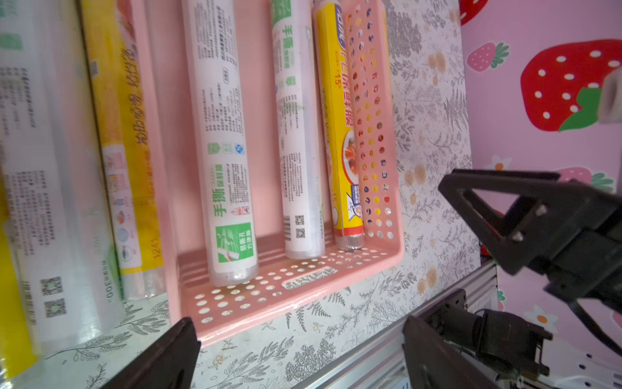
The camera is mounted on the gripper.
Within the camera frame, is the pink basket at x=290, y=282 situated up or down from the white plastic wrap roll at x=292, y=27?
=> Down
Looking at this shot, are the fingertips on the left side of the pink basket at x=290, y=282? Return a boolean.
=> False
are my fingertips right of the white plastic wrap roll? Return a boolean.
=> True
